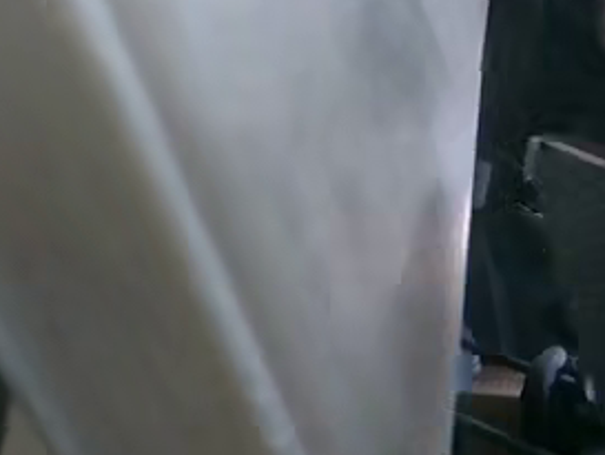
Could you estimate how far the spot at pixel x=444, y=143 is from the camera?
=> 115mm
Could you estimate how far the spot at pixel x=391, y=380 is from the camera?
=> 85mm
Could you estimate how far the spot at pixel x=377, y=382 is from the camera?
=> 82mm
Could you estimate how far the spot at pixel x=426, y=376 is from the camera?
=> 98mm
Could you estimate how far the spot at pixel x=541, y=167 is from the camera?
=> 100mm
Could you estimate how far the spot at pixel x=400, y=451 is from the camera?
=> 85mm
